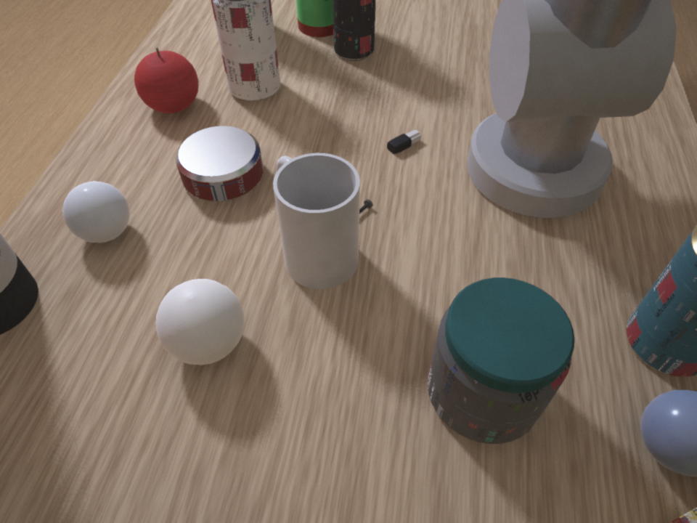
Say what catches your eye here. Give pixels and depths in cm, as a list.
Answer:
- jar [499,359]: 34.0 cm
- ball [200,322]: 39.9 cm

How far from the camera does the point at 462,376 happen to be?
0.35 m

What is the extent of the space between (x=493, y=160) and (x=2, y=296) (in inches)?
17.78

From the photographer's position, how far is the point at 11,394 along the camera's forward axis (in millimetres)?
429

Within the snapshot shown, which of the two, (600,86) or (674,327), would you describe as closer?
(674,327)

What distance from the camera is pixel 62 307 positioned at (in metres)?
0.48

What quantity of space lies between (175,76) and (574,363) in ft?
1.63

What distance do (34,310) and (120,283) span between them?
0.241ft

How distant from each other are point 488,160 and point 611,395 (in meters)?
0.24

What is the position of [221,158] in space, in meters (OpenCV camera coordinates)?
(-0.126, -0.102, 0.548)

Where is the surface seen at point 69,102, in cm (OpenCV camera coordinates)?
(-100.0, -57.1, 197.6)

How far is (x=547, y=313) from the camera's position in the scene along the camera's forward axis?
0.36m

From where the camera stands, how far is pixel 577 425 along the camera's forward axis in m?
0.41

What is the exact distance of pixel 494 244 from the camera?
20.58 inches

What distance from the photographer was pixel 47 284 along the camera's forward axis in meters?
0.50

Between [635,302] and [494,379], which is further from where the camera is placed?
[635,302]

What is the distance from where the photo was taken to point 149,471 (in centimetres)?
39.2

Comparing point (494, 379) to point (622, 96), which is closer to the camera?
point (494, 379)
